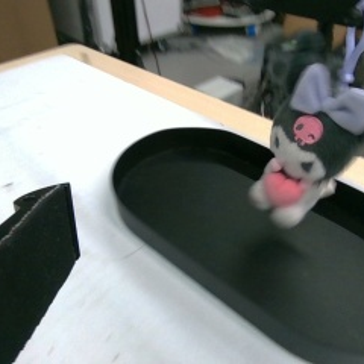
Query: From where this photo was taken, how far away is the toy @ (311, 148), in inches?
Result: 8.1 in
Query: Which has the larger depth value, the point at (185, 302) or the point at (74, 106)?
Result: the point at (74, 106)
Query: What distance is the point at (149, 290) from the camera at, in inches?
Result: 10.0 in
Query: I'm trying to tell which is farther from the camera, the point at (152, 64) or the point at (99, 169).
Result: the point at (152, 64)
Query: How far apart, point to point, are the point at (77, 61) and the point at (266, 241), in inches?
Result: 20.0 in
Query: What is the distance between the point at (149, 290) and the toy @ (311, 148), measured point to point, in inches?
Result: 6.2 in
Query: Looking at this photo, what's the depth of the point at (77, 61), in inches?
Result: 24.4 in
